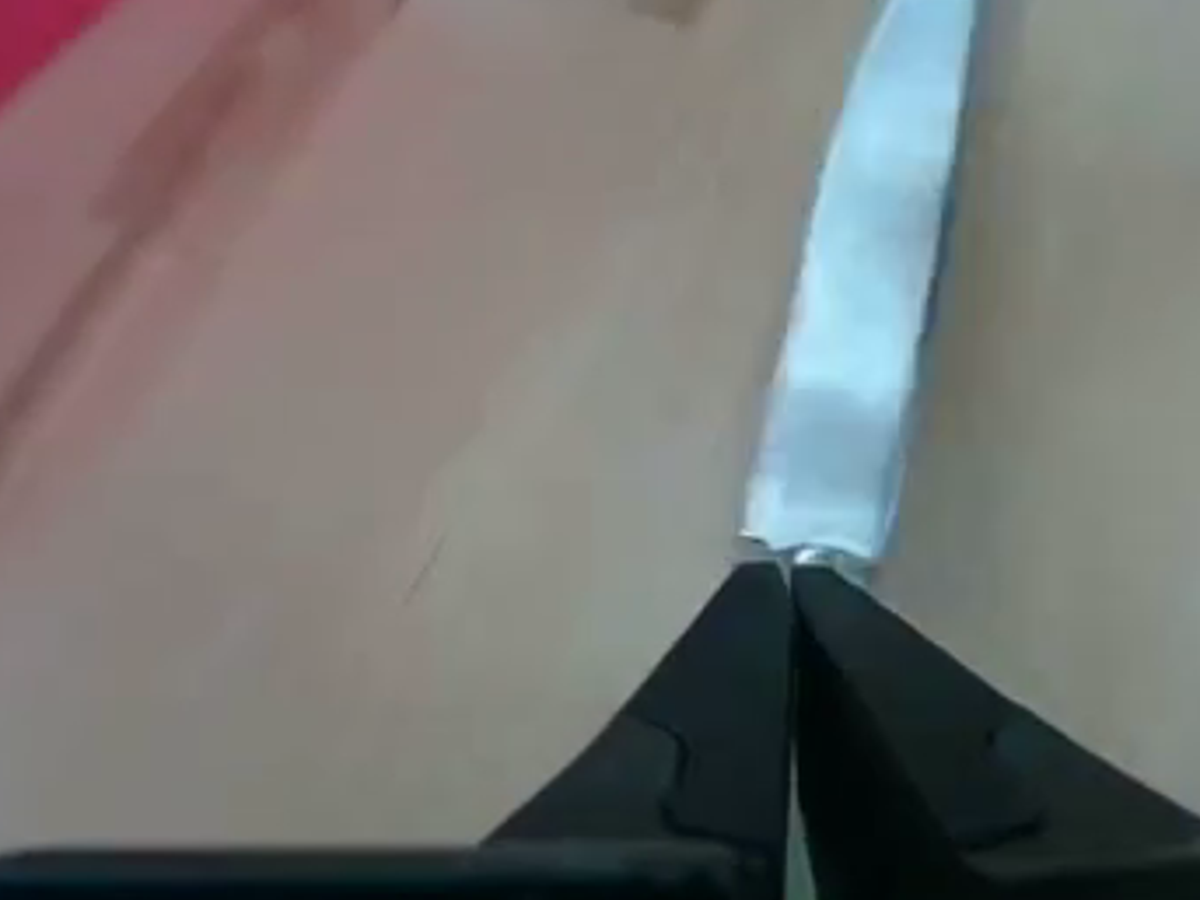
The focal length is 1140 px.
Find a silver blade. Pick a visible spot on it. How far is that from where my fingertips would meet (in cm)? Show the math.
Where the fingertips would meet: at (790, 612), depth ≈ 11.0 cm
Silver blade: at (869, 264), depth ≈ 15.1 cm
Forward = object depth - fingertip depth = 15.1 - 11.0 = 4.1 cm
Right of the fingertips ≈ 1.4 cm
Down from the fingertips ≈ -3.9 cm
Distance = sqrt(forward^2 + right^2 + down^2) = sqrt(4.1^2 + 1.4^2 + (-3.9)^2) = 5.8 cm
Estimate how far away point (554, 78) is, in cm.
17.0
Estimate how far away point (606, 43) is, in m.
0.173
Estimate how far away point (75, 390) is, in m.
0.147
